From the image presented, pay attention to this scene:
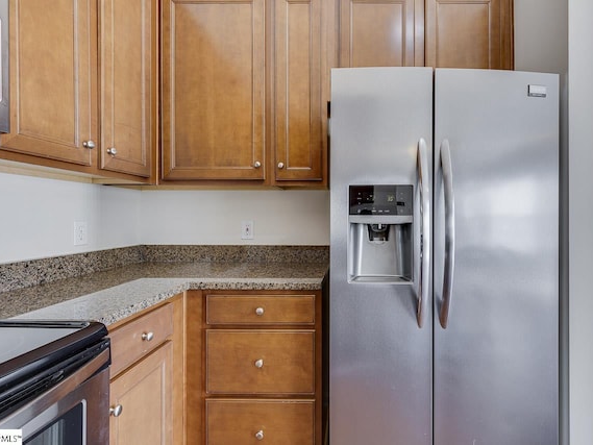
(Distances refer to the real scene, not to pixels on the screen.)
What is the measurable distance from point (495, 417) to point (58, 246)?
6.18 feet

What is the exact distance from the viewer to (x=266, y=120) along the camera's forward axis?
189 cm

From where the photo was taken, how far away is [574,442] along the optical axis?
1448mm

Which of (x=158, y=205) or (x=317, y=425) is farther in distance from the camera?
(x=158, y=205)

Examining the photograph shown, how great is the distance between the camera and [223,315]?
1.57 metres

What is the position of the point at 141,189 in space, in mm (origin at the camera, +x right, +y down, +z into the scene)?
(-891, -192, 2215)

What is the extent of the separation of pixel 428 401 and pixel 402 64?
1501 millimetres

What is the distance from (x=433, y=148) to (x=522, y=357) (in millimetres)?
857

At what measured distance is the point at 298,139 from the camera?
1887 millimetres

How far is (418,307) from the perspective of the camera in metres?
1.38

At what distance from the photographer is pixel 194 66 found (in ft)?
6.22

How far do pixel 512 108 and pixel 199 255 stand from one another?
67.5 inches

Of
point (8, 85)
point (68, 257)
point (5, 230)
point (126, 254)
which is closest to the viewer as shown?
point (8, 85)

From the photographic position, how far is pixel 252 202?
2.23 metres

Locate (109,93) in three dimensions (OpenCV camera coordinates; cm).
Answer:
(-74, -52, 154)

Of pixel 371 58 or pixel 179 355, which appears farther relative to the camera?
pixel 371 58

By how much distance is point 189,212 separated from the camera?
7.40 ft

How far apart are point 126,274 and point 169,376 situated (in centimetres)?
56

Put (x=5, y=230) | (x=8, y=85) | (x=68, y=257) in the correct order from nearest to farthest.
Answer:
(x=8, y=85) → (x=5, y=230) → (x=68, y=257)

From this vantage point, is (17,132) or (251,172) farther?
(251,172)

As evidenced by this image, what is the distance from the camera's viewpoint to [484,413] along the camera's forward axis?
1.40 metres

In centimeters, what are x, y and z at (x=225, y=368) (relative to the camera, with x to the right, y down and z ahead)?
(-29, 60, 157)

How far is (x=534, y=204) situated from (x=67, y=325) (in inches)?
60.3
